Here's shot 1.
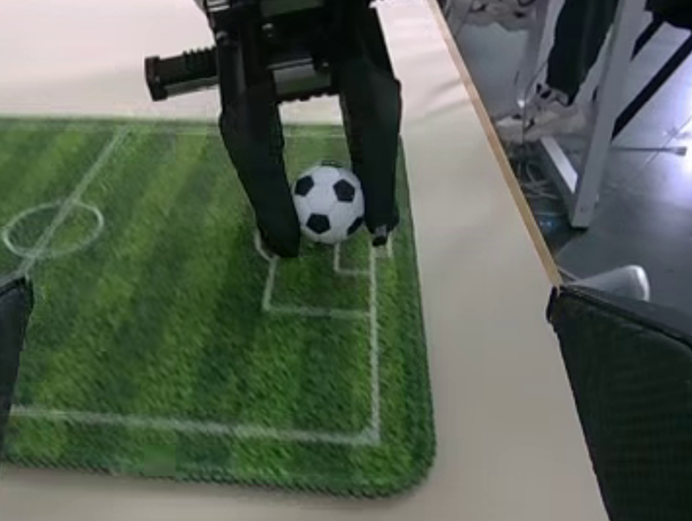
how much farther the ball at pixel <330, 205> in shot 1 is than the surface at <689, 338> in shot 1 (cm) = 14.9
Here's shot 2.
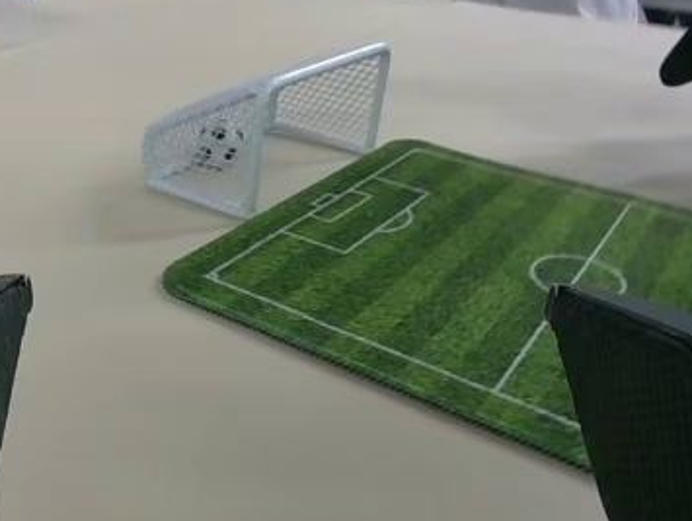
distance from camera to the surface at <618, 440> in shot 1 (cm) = 9.2
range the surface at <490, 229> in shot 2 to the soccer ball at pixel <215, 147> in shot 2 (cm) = 12.4
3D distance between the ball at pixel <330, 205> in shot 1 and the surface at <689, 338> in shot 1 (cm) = 15.6
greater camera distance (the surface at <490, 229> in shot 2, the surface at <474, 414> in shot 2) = surface at <490, 229> in shot 2
